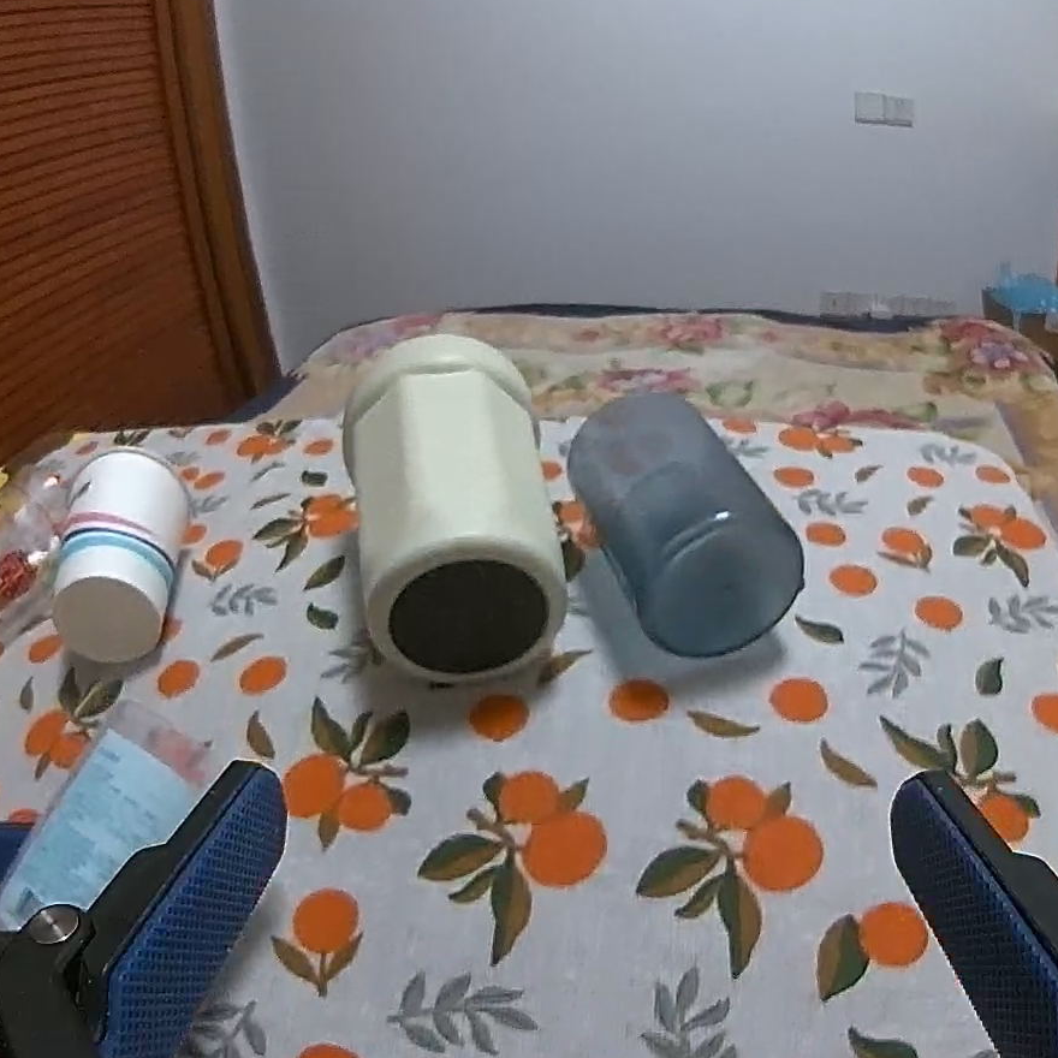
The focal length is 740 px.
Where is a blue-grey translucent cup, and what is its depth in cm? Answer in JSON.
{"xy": [705, 560], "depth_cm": 23.9}
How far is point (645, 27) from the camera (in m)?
1.619
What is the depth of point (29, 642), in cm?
29.3
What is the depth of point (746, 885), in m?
0.194
